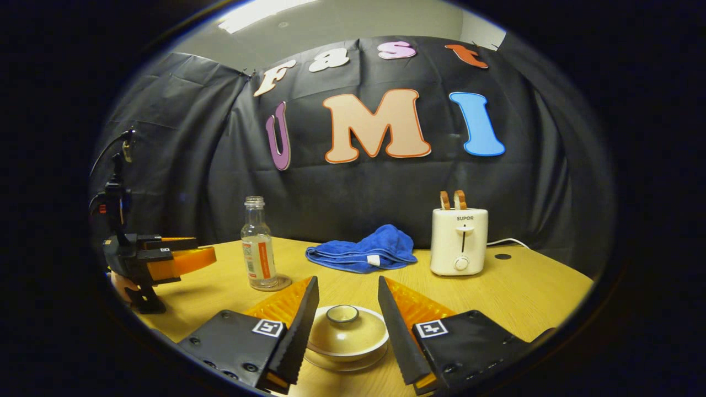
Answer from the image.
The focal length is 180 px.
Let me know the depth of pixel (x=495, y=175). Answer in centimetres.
47.5

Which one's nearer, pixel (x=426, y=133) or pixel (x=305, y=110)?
pixel (x=426, y=133)

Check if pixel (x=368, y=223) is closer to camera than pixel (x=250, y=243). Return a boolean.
false

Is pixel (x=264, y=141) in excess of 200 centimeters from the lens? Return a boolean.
false

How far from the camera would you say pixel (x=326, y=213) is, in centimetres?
70.7

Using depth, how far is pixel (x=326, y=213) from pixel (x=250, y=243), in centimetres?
43.8

